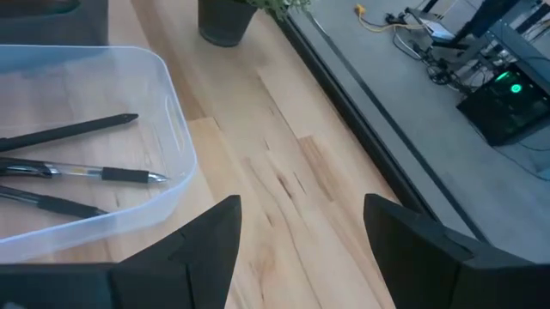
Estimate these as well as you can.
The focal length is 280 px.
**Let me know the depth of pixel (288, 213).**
about 11.8 inches

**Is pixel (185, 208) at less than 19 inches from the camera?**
yes

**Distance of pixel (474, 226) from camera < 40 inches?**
no

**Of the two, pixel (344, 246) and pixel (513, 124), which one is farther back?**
pixel (513, 124)

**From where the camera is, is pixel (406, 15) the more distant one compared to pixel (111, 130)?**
yes

